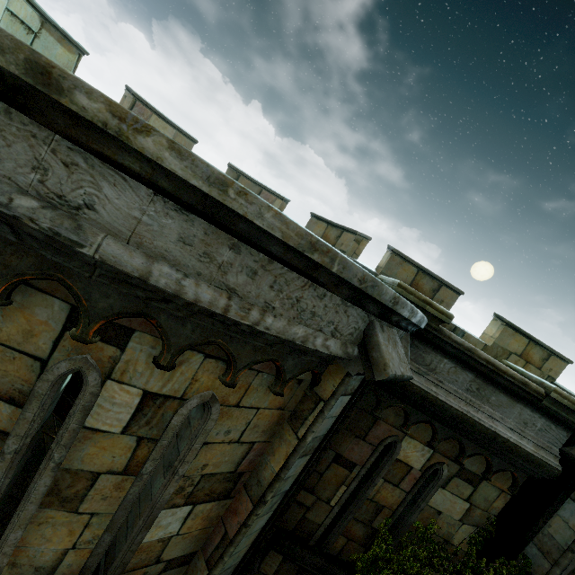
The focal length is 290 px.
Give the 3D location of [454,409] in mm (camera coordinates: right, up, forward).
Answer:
(2584, -1887, 4457)

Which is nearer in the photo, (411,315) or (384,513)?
(411,315)

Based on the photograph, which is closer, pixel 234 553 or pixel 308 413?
pixel 308 413

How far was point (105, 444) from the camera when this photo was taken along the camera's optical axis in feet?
7.77

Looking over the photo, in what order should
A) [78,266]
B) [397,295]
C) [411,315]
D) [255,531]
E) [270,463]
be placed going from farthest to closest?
[255,531] → [270,463] → [411,315] → [397,295] → [78,266]

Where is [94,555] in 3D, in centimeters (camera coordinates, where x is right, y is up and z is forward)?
(-179, -250, 268)

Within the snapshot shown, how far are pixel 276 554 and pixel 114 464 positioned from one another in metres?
4.38

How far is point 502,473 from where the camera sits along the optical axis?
16.4 ft

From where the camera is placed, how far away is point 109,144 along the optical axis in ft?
5.01

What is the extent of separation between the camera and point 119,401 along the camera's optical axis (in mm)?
2289

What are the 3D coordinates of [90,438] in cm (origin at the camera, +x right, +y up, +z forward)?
(-159, -122, 232)

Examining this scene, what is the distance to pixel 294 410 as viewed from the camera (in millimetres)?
3316

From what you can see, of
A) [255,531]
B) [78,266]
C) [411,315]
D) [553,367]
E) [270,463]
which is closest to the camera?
[78,266]

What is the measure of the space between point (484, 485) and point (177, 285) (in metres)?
6.27

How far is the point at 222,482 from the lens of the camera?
10.5 ft

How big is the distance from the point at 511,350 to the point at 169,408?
379 inches

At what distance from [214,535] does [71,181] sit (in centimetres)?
407

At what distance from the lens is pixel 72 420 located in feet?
7.25

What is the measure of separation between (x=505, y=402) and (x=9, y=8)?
11059 mm

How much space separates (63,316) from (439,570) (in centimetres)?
727

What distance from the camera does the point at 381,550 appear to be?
15.7 feet

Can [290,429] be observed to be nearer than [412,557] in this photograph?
Yes

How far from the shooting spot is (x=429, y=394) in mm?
4418
